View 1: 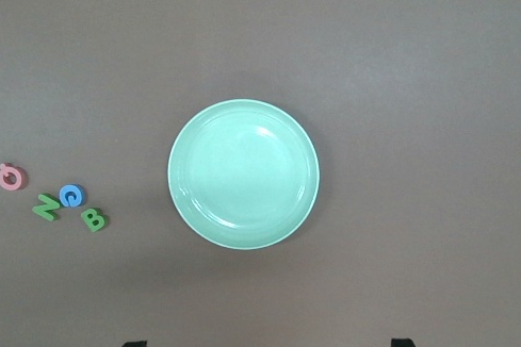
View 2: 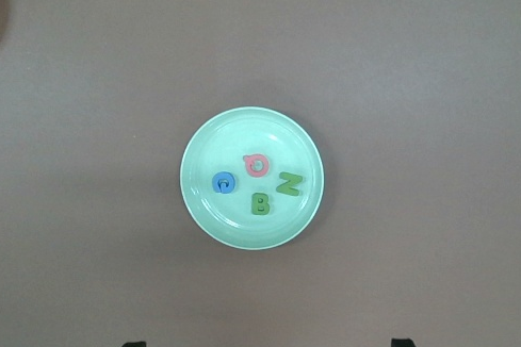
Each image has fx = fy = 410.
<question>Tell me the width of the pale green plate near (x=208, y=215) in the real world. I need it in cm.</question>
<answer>About 19.9 centimeters.</answer>
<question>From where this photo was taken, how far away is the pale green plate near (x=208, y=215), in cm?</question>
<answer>About 59.2 centimeters.</answer>
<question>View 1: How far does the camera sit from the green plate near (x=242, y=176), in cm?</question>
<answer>About 56.3 centimeters.</answer>
